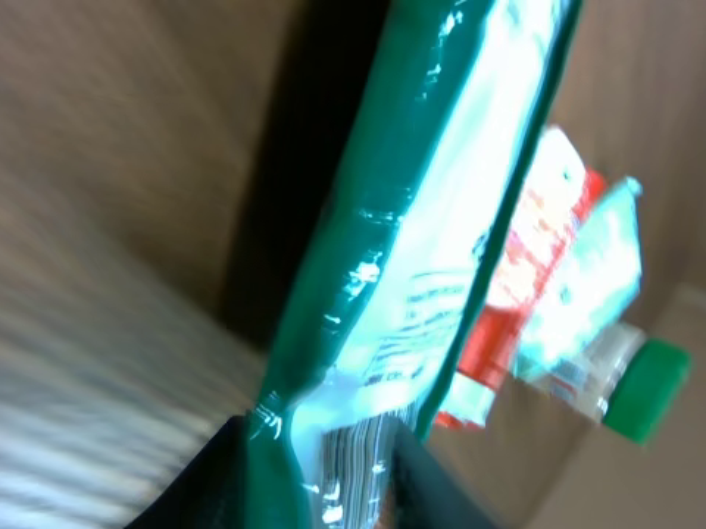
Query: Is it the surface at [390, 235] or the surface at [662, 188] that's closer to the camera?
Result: the surface at [390, 235]
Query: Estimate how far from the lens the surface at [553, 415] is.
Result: Around 49.8 cm.
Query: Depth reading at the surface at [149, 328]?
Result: The camera is 12.0 cm from the surface at [149, 328].
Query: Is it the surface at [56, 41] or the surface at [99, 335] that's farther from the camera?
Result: It would be the surface at [99, 335].
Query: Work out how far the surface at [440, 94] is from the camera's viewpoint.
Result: Depth: 9.4 cm.
